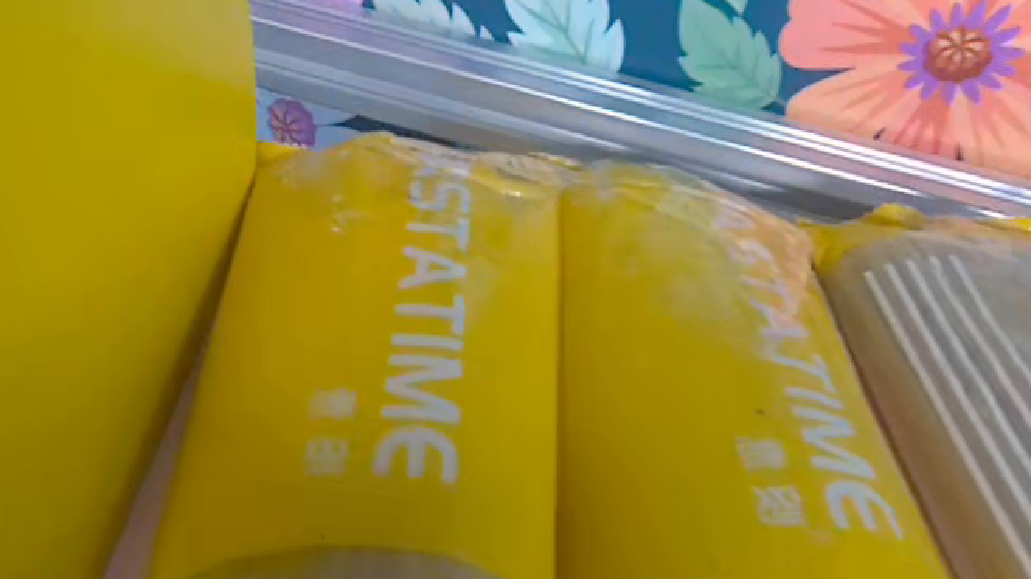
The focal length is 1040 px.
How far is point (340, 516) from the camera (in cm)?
18.5
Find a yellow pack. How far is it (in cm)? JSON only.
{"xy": [371, 404], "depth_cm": 20.3}
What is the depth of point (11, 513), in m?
0.161
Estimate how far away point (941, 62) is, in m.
0.369
